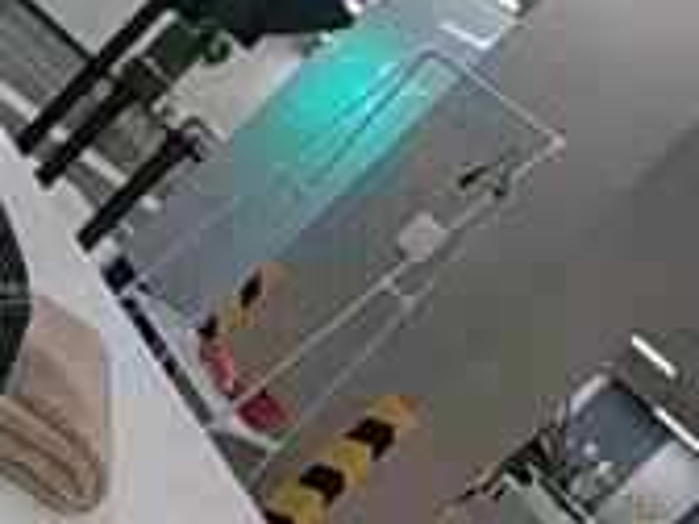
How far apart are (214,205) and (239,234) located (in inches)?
6.75

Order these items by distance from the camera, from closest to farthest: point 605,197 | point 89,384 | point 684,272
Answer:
point 89,384 < point 605,197 < point 684,272

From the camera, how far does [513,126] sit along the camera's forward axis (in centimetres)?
264.6

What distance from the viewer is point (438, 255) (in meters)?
2.582

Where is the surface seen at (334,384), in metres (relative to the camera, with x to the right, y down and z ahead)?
(-0.041, 0.334, 2.449)

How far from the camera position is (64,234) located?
0.969 meters

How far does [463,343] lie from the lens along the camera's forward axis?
2450mm

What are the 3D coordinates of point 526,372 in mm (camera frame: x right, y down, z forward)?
(531, 334, 2728)

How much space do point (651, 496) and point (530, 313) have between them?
478.51 inches

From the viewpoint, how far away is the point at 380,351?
253.2 cm

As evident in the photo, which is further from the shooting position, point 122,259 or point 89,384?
point 122,259

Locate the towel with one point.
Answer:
(60, 409)

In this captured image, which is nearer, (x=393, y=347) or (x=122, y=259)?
(x=393, y=347)

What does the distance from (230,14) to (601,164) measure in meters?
1.066

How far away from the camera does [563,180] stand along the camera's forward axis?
2502mm

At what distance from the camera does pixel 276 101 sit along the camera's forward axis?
317.4cm

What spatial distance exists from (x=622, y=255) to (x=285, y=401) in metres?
1.055

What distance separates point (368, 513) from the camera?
268.5 cm
